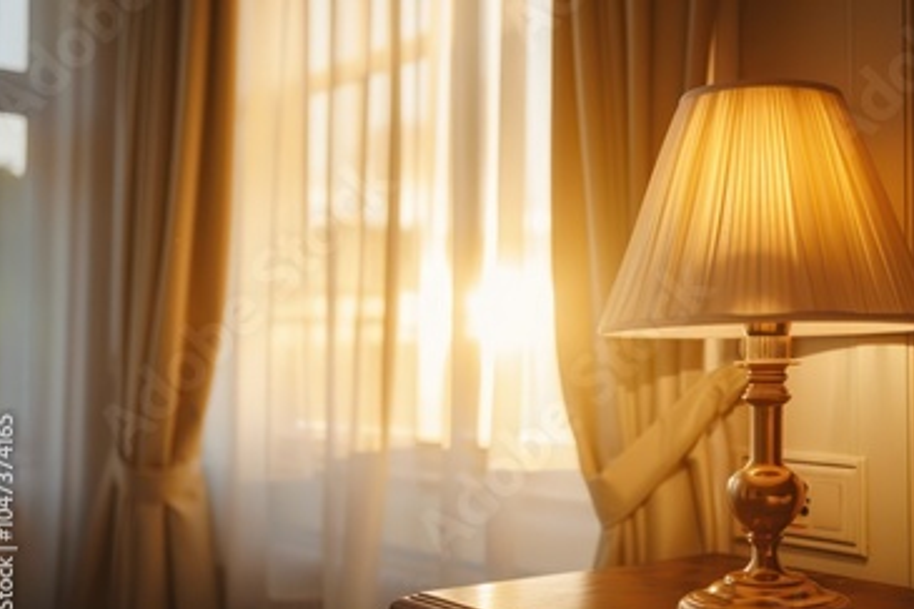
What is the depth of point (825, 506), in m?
1.64
